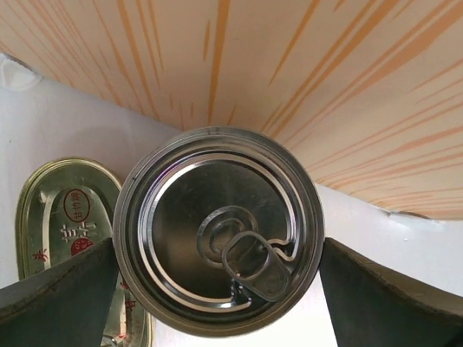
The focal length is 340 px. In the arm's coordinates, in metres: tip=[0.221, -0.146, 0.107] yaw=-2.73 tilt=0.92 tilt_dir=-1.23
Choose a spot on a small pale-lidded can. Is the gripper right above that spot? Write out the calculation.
Small pale-lidded can: at (218, 220)
Going straight down, the gripper lands at: (216, 247)
Gap right in the picture ≈ -0.001 m
Gap up in the picture ≈ 0.012 m
Picture right, in the arm's axes = (cos(yaw), sin(yaw)) = (cos(-2.73), sin(-2.73)) = (-0.916, -0.400)
Picture up, in the arm's axes = (-sin(yaw), cos(yaw)) = (0.400, -0.916)
Move = gap right · picture right + gap up · picture up = -0.001 · (-0.916, -0.400) + 0.012 · (0.400, -0.916) = (0.006, -0.011) m
Target = tip + move = (0.221, -0.146) + (0.006, -0.011) = (0.227, -0.157) m
Length of the move = √(0.006² + (-0.011)²) = 0.013 m
Lined up (within 0.02 m)? 0.013 < 0.02, so yes
